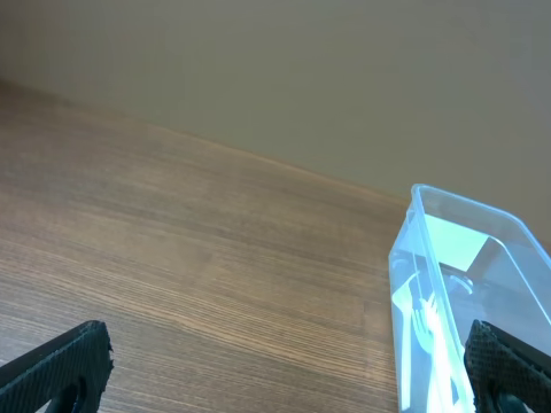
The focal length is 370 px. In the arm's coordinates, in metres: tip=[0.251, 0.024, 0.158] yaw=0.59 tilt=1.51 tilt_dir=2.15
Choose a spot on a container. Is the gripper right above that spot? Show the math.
Container: at (474, 271)
Going straight down, the gripper lands: below the image
Offset right in the image ≈ 0.284 m
Offset up in the image ≈ 0.301 m
Image right, in the arm's axes = (cos(yaw), sin(yaw)) = (cos(0.59), sin(0.59)) = (0.831, 0.556)
Image up, in the arm's axes = (-sin(yaw), cos(yaw)) = (-0.556, 0.831)
Move = offset right × image right + offset up × image up = 0.284 × (0.831, 0.556) + 0.301 × (-0.556, 0.831) = (0.069, 0.408) m
New position = tip + move = (0.251, 0.024) + (0.069, 0.408) = (0.320, 0.432) m
Distance to move = √(0.069² + 0.408²) = 0.414 m
Lined up (within 0.02 m)? 0.414 ≥ 0.02, so no
